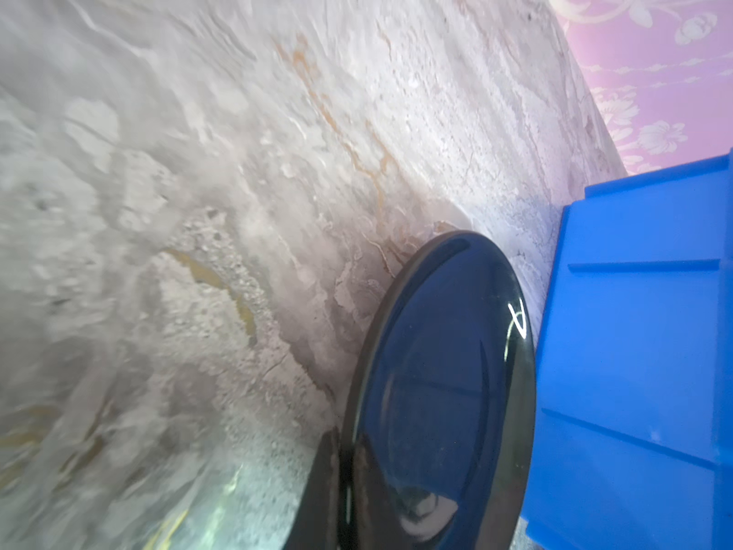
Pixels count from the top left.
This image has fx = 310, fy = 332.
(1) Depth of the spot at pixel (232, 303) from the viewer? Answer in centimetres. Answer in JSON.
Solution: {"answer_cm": 9.8}
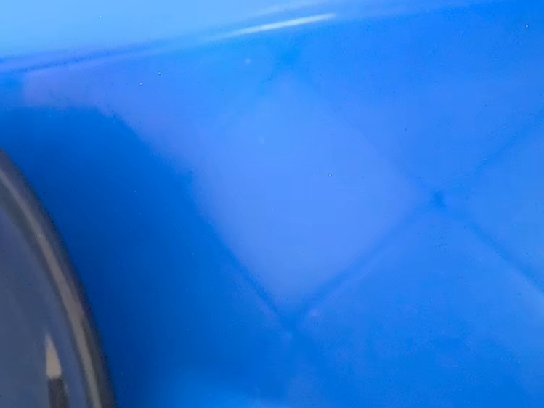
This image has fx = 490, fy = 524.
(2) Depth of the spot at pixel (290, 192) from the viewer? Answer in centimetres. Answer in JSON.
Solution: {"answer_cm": 10.3}
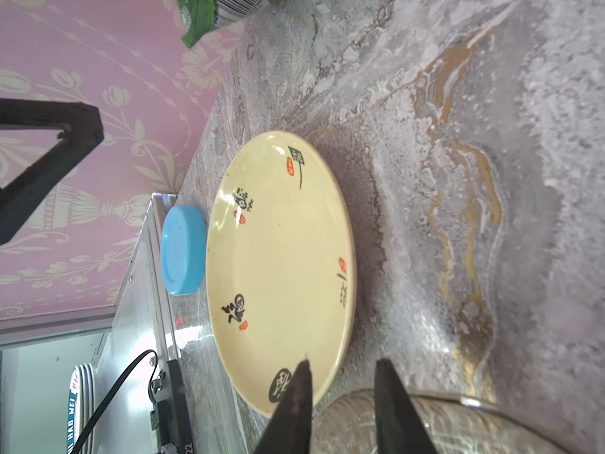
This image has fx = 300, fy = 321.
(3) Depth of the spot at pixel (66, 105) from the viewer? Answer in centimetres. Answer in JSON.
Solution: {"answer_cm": 14.7}
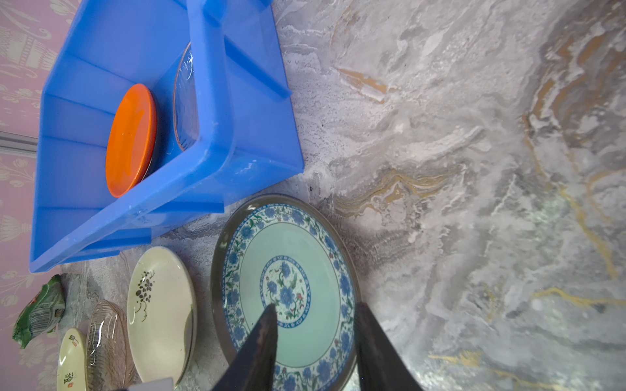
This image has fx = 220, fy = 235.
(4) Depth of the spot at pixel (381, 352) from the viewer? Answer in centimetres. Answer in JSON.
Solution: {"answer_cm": 6.6}
